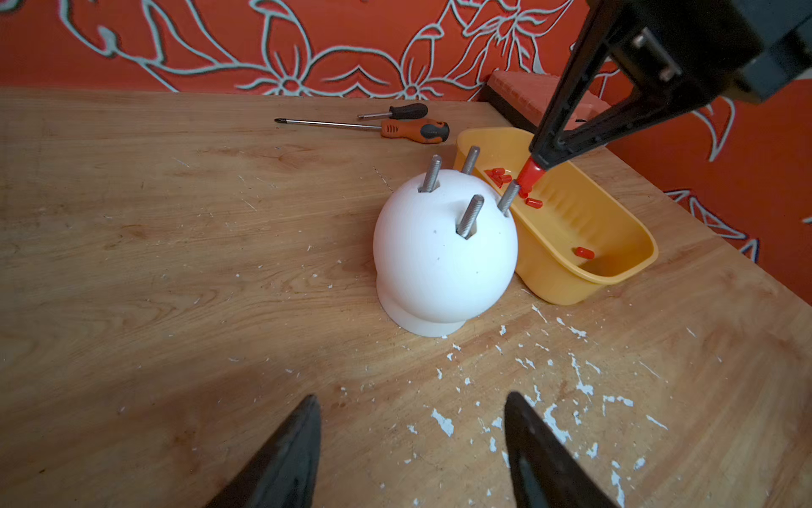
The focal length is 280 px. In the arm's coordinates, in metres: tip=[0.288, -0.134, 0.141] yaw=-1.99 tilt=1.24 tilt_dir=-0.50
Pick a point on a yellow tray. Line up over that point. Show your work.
Yellow tray: at (582, 217)
Spot straight below the gripper: (367, 469)
Gap right in the picture ~ 0.263 m
Gap up in the picture ~ 0.266 m
Picture right, in the arm's axes = (cos(yaw), sin(yaw)) = (cos(-1.99), sin(-1.99)) = (-0.407, -0.913)
Picture up, in the arm's axes = (-sin(yaw), cos(yaw)) = (0.913, -0.407)
Move = gap right * picture right + gap up * picture up = 0.263 * (-0.407, -0.913) + 0.266 * (0.913, -0.407) = (0.136, -0.348) m
Target = tip + move = (0.288, -0.134) + (0.136, -0.348) = (0.424, -0.482) m
Distance to move = sqrt(0.136**2 + (-0.348)**2) = 0.374 m
Already lined up (within 0.02 m)? 0.374 >= 0.02, so no
